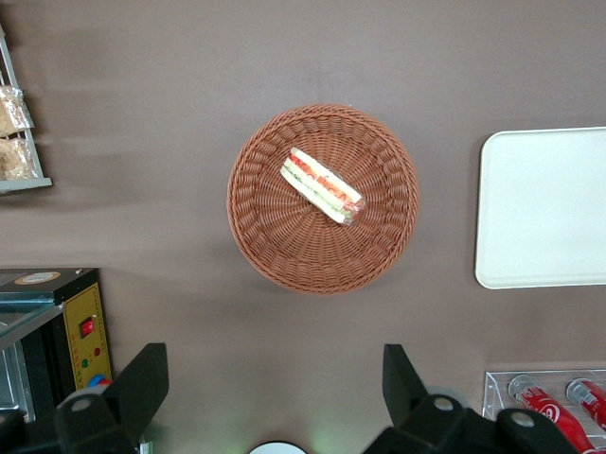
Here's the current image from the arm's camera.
Question: how much distance between gripper fingers and the basket @ 255,237
Use m. Use a full sentence.
Answer: From the end effector fingertips to the basket @ 255,237 it is 0.446 meters.

